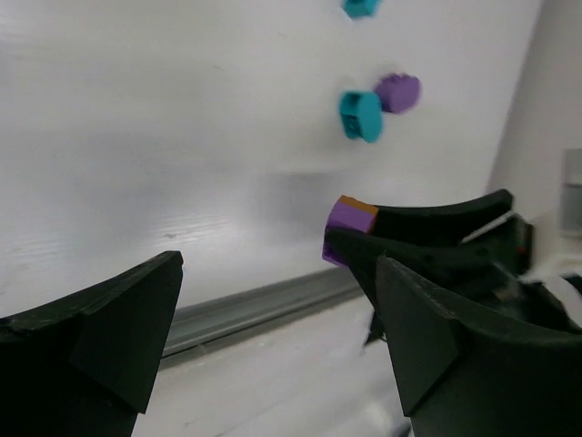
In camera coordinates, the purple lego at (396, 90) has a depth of 436 mm.
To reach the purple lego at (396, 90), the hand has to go right.
